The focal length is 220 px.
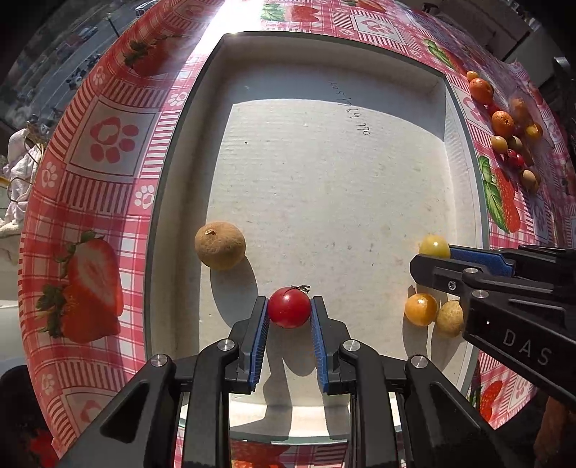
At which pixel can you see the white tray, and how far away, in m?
(324, 173), 0.135 m

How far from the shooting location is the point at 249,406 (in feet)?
0.38

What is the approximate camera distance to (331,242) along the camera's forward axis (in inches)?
5.14

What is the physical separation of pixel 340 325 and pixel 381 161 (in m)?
0.11

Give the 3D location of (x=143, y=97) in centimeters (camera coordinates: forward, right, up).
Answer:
(13.2, -13.1, 13.2)

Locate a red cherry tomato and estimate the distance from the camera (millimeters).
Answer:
(289, 311), 104 millimeters

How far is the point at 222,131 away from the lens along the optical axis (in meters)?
0.14

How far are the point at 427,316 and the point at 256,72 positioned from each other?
220mm

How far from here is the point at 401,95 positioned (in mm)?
148

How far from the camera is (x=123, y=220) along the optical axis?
0.13 meters

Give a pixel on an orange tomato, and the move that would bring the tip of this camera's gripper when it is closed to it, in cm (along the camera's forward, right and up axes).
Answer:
(421,309), offset (-1.7, 7.9, -0.4)

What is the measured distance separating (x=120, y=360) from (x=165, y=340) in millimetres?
63

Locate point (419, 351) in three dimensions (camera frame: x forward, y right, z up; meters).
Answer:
(0.126, 0.093, -0.076)

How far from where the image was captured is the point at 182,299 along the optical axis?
0.403 feet

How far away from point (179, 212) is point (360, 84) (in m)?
0.17

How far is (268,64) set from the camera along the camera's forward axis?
0.476ft

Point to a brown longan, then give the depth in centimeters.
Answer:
(220,245), 10.5 centimeters

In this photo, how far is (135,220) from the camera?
0.422 ft
